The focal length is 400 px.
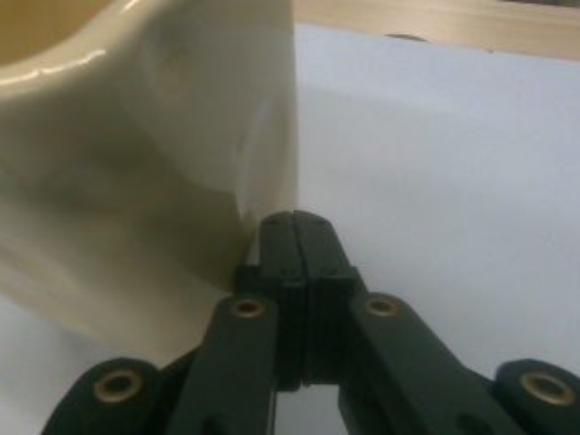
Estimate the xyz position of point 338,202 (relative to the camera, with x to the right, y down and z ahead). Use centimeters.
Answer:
(2.0, -0.7, 17.1)

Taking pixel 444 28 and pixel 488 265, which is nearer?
pixel 488 265

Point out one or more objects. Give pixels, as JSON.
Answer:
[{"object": "cup", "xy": [82, 154]}]

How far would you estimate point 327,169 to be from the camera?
18.1cm

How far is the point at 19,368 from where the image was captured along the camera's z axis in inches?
5.17

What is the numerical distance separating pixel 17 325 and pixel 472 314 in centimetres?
16.6

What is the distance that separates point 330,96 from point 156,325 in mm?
156

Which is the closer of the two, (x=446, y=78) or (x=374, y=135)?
(x=374, y=135)

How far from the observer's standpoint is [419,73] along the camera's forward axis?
21.9 cm

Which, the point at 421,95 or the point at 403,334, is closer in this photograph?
the point at 403,334

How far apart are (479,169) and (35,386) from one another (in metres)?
0.19

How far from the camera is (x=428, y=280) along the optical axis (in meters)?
0.15

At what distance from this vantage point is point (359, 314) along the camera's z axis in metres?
0.07

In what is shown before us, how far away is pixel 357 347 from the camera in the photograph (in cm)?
6.8

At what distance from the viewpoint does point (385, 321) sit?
68mm

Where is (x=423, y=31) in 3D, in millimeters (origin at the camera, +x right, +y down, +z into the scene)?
(91, -128, 279)

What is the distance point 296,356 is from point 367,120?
0.15 metres

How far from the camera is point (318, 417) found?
0.392ft
